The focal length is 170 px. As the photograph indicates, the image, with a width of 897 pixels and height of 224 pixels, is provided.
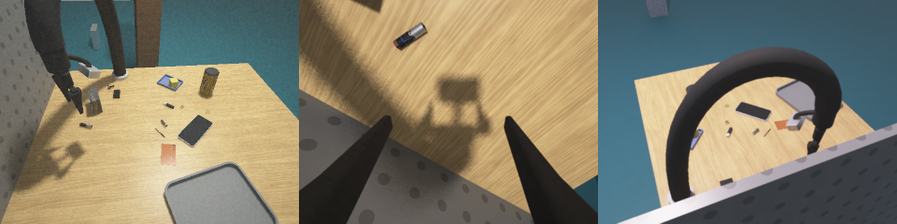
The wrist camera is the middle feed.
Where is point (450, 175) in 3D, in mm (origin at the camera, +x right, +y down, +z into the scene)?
(7, 136, 389)

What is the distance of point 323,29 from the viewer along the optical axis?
0.254 m

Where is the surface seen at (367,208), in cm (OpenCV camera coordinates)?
(-10.7, 12.7, 25.2)

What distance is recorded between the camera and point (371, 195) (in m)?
0.266

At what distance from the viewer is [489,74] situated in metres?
0.275

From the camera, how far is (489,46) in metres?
0.251

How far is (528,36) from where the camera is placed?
24.0cm

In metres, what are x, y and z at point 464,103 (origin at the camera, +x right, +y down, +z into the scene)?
(0.031, -0.017, 0.307)

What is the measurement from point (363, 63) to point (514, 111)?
0.270 m

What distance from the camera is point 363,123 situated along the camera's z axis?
34.1cm

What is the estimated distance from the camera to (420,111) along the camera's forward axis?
12.63 inches

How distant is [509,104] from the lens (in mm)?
303

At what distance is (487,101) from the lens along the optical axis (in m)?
0.302
